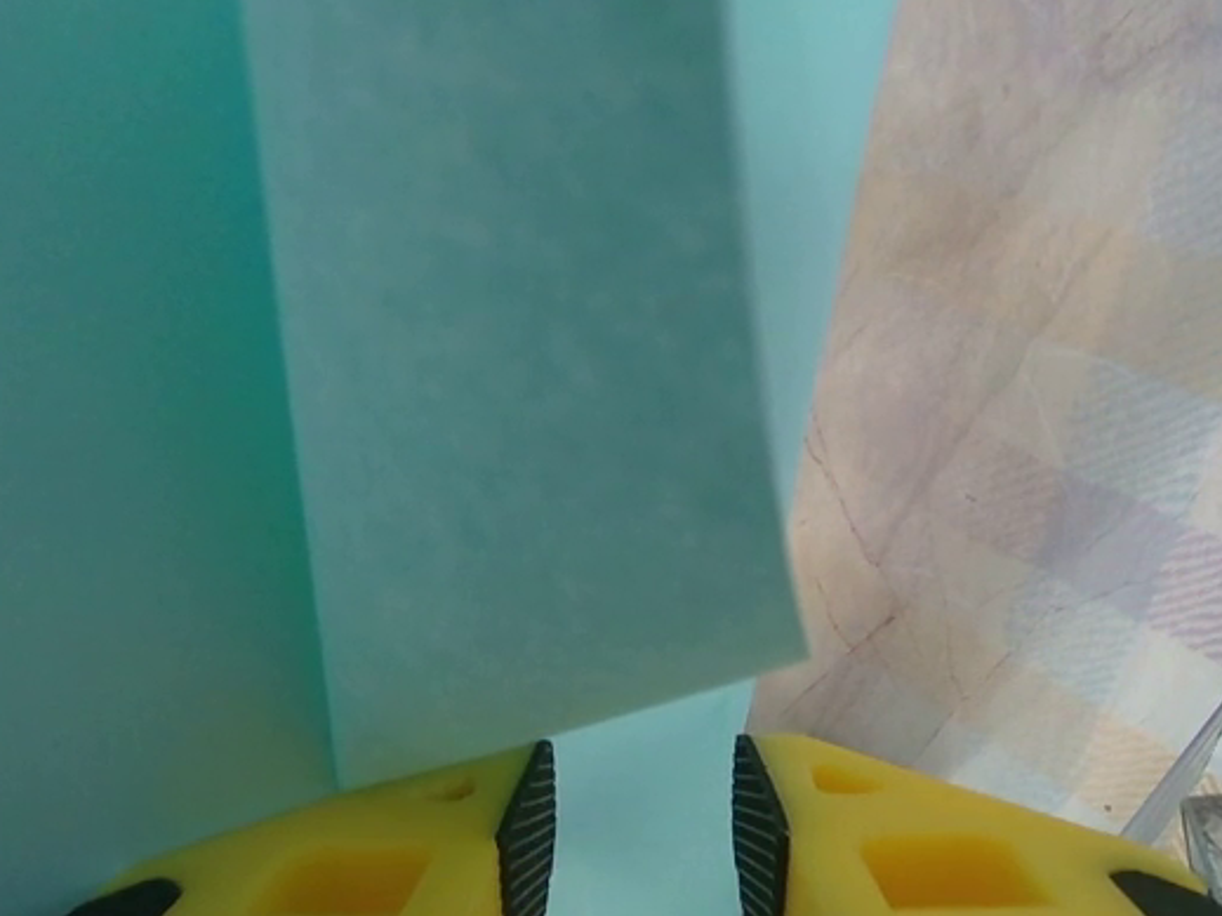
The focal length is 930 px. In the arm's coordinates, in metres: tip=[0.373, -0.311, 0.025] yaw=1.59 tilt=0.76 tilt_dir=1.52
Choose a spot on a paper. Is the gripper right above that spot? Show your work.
Paper: at (505, 333)
Spot straight below the gripper: (592, 741)
Gap right in the image: about -0.008 m
Gap up in the image: about 0.049 m
Image right, in the arm's axes = (cos(yaw), sin(yaw)) = (cos(1.59), sin(1.59)) = (-0.019, 1.000)
Image up, in the arm's axes = (-sin(yaw), cos(yaw)) = (-1.000, -0.019)
Move = gap right * image right + gap up * image up = -0.008 * (-0.019, 1.000) + 0.049 * (-1.000, -0.019) = (-0.049, -0.009) m
Target = tip + move = (0.373, -0.311) + (-0.049, -0.009) = (0.324, -0.320) m
Distance to move = sqrt((-0.049)^2 + (-0.009)^2) = 0.050 m
Lined up (within 0.02 m)? 0.050 >= 0.02, so no
